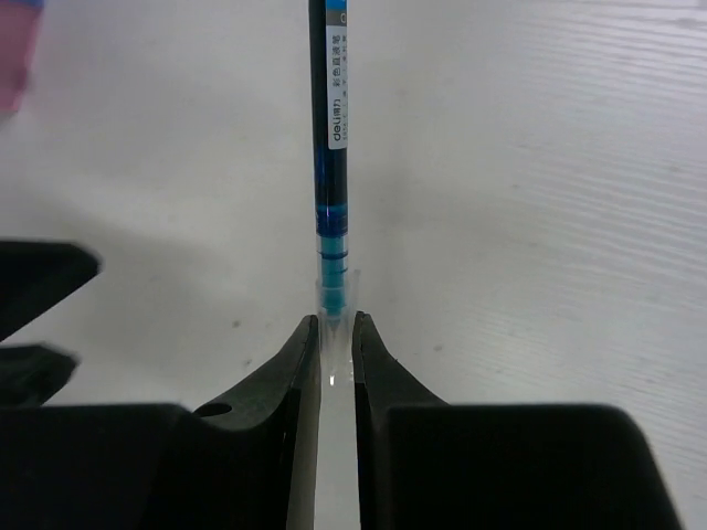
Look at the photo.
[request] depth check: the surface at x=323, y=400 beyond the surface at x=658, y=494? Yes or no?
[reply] Yes.
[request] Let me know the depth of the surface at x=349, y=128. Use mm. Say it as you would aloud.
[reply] Two hundred fifteen millimetres.
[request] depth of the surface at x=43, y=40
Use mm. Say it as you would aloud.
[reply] Two hundred seventy-three millimetres.
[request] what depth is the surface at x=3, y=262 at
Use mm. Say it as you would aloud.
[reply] One hundred fifty-three millimetres.
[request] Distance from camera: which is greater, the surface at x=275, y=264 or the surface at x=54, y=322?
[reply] The surface at x=54, y=322.
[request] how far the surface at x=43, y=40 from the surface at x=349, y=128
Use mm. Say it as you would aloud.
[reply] Two hundred sixteen millimetres.
